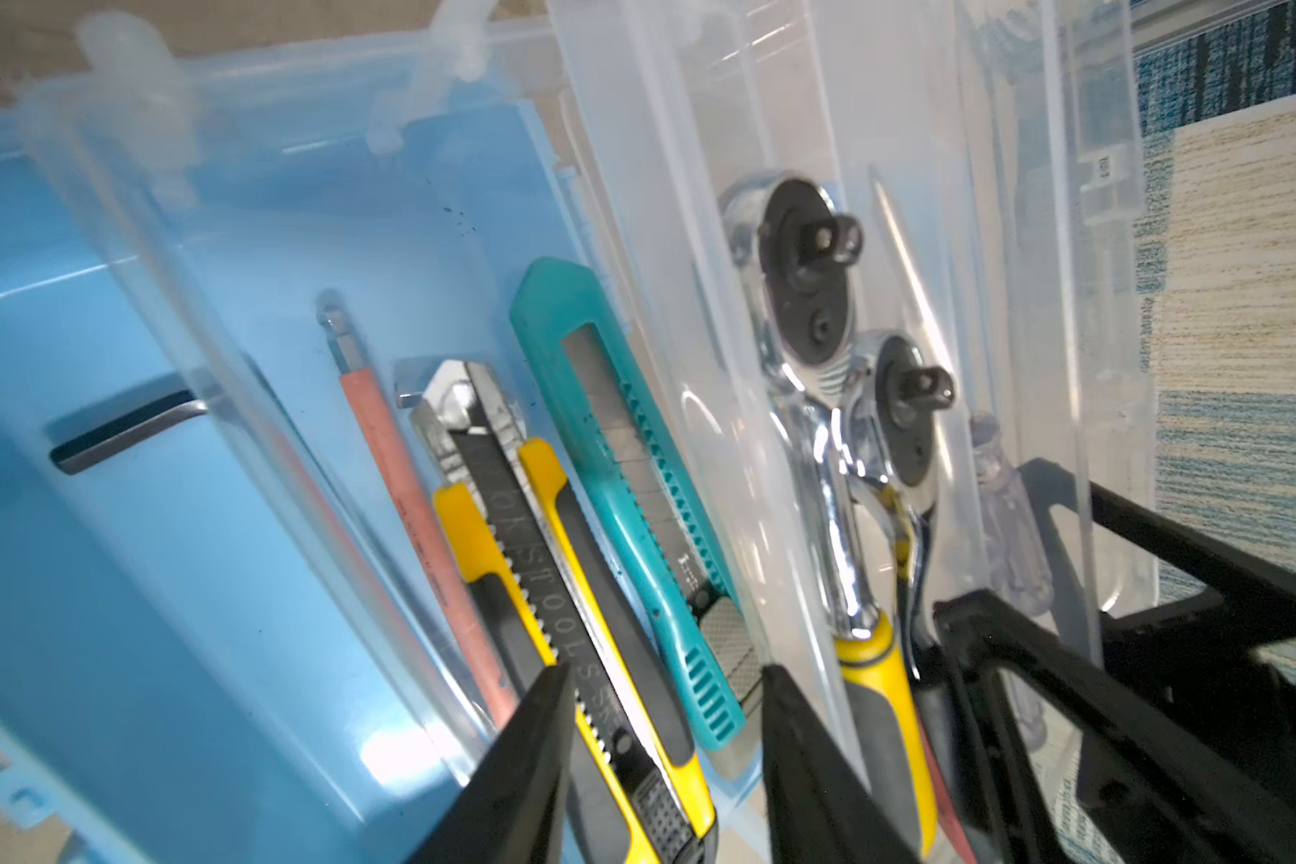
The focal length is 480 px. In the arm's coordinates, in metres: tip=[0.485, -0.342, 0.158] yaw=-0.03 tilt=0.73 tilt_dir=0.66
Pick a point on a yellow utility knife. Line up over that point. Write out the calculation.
Yellow utility knife: at (569, 598)
Going straight down, the gripper lands at: (578, 627)
Offset right in the image: about -0.002 m
Offset up in the image: about 0.008 m
Image right, in the arm's axes = (cos(yaw), sin(yaw)) = (cos(-0.03), sin(-0.03)) = (1.000, -0.030)
Image up, in the arm's axes = (-sin(yaw), cos(yaw)) = (0.030, 1.000)
Move = offset right * image right + offset up * image up = -0.002 * (1.000, -0.030) + 0.008 * (0.030, 1.000) = (-0.002, 0.008) m
Goal = tip + move = (0.485, -0.342) + (-0.002, 0.008) = (0.483, -0.334) m
Length of the move = sqrt((-0.002)^2 + 0.008^2) = 0.008 m
Lined up already (within 0.02 m)? 0.008 < 0.02, so yes
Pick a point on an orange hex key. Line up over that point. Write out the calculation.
Orange hex key: at (397, 479)
Going straight down, the gripper lands at: (578, 627)
Offset right in the image: about -0.030 m
Offset up in the image: about 0.027 m
Image right, in the arm's axes = (cos(yaw), sin(yaw)) = (cos(-0.03), sin(-0.03)) = (1.000, -0.030)
Image up, in the arm's axes = (-sin(yaw), cos(yaw)) = (0.030, 1.000)
Move = offset right * image right + offset up * image up = -0.030 * (1.000, -0.030) + 0.027 * (0.030, 1.000) = (-0.029, 0.028) m
Goal = tip + move = (0.485, -0.342) + (-0.029, 0.028) = (0.456, -0.314) m
Length of the move = sqrt((-0.029)^2 + 0.028^2) = 0.040 m
Lined up already (within 0.02 m)? 0.040 >= 0.02, so no
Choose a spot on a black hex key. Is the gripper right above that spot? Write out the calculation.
Black hex key: at (127, 434)
Going straight down, the gripper lands at: (578, 627)
Offset right in the image: about -0.099 m
Offset up in the image: about 0.045 m
Image right, in the arm's axes = (cos(yaw), sin(yaw)) = (cos(-0.03), sin(-0.03)) = (1.000, -0.030)
Image up, in the arm's axes = (-sin(yaw), cos(yaw)) = (0.030, 1.000)
Move = offset right * image right + offset up * image up = -0.099 * (1.000, -0.030) + 0.045 * (0.030, 1.000) = (-0.098, 0.048) m
Goal = tip + move = (0.485, -0.342) + (-0.098, 0.048) = (0.387, -0.294) m
Length of the move = sqrt((-0.098)^2 + 0.048^2) = 0.109 m
Lined up (within 0.02 m)? 0.109 >= 0.02, so no
